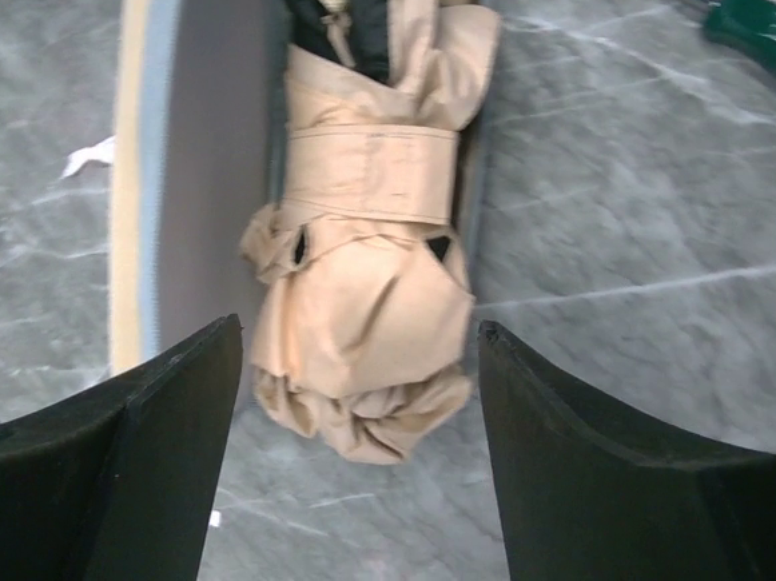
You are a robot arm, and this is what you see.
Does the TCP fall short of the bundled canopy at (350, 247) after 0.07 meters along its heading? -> nope
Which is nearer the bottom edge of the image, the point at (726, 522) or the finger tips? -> the point at (726, 522)
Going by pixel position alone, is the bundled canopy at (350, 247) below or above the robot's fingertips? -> above
